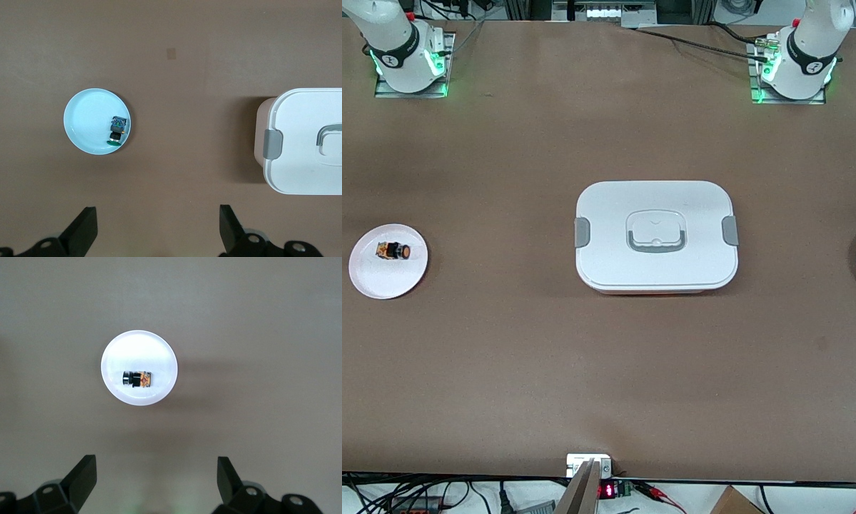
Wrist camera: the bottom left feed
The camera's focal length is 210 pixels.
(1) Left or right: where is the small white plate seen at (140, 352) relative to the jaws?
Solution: left
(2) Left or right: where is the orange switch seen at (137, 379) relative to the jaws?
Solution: left
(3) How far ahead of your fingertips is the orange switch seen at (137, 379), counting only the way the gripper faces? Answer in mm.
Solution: 338
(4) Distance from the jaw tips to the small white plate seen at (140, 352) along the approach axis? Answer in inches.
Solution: 14.0
